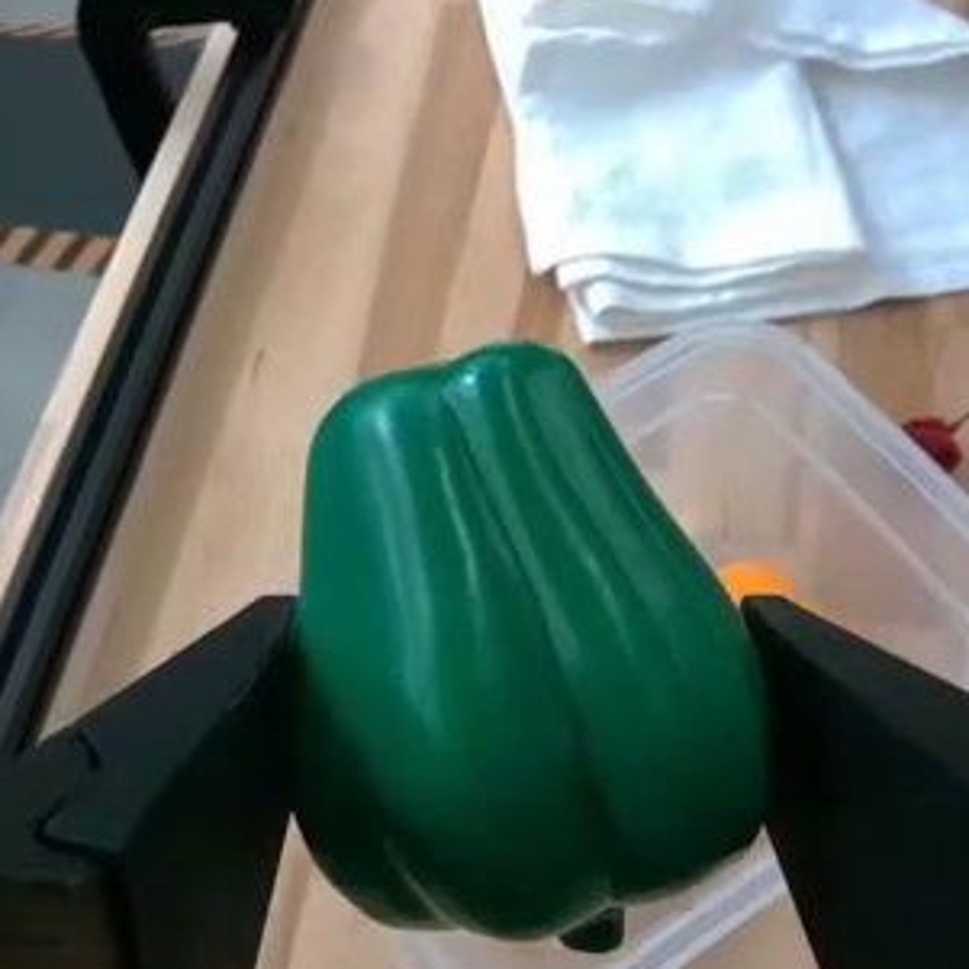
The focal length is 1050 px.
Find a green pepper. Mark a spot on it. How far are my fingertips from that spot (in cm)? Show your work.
Where the fingertips would meet: at (538, 652), depth ~ 11.0 cm
Green pepper: at (532, 696), depth ~ 8.5 cm
Forward = object depth - fingertip depth = 8.5 - 11.0 = -2.5 cm
Right of the fingertips ~ -0.3 cm
Down from the fingertips ~ -0.1 cm
Straight-line distance = sqrt(forward**2 + right**2 + down**2) = sqrt((-2.5)**2 + (-0.3)**2 + (-0.1)**2) = 2.5 cm
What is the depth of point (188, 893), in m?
0.07
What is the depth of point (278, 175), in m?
0.44
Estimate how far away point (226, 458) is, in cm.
37.7
